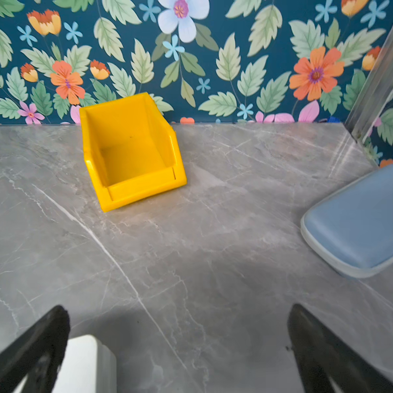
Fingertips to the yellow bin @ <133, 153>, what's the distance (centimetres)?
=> 32.9cm.
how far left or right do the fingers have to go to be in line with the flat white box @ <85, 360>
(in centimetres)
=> Left by 5.9cm.
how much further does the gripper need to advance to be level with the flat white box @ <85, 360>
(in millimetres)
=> 27mm.
